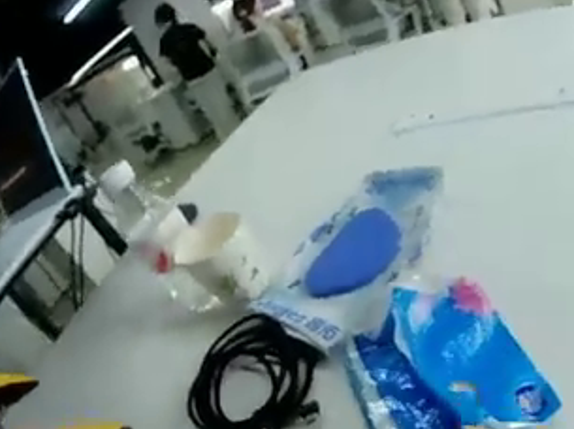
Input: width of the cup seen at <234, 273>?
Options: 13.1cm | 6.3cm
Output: 6.3cm
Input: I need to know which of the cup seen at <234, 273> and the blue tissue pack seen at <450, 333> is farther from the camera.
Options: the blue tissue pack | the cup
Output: the cup
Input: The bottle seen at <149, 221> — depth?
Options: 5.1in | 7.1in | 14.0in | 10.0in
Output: 14.0in
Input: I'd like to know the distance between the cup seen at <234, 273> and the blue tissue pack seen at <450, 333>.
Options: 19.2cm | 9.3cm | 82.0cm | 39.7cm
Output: 19.2cm
